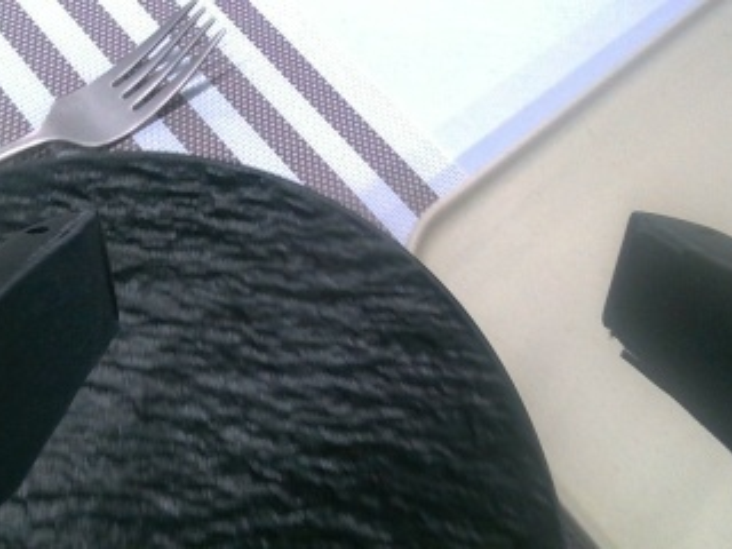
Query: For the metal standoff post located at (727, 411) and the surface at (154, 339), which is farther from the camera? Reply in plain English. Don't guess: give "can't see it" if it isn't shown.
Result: can't see it
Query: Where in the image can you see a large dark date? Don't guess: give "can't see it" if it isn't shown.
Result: can't see it
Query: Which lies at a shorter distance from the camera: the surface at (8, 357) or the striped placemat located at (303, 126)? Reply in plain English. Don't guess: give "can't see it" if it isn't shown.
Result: Of the two, the surface at (8, 357) and the striped placemat located at (303, 126), the one nearest the camera is the surface at (8, 357).
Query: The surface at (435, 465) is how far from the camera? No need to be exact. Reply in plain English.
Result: Looking through the camera, the surface at (435, 465) is about 132 mm away.
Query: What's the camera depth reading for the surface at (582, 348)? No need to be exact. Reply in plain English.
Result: From the lens, the surface at (582, 348) is about 167 mm away.
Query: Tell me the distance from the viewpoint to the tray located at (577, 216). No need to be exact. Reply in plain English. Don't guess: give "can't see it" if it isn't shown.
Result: In this image, the depth of the tray located at (577, 216) is roughly 182 mm.
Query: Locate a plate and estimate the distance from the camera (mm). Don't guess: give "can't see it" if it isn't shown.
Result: (280, 378), 134 mm
